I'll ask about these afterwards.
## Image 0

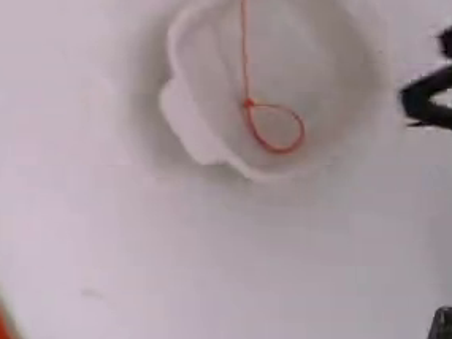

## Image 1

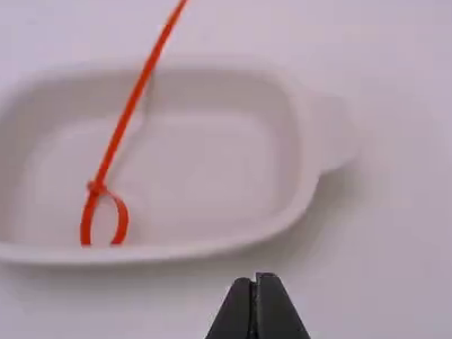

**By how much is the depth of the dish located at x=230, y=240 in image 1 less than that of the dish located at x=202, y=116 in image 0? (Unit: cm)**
19.6 centimetres

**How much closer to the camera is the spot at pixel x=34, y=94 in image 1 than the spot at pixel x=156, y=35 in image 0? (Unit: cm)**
16.0 centimetres

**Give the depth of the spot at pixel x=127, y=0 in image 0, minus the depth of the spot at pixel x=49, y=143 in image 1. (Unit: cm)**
14.4 centimetres

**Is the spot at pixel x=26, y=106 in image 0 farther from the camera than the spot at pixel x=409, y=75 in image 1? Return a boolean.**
true

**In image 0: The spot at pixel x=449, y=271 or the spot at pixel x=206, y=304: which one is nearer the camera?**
the spot at pixel x=206, y=304

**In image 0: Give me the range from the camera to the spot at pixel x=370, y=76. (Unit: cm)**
approximately 52.0 centimetres

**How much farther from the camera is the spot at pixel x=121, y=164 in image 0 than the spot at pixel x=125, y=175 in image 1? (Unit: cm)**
12.5 centimetres

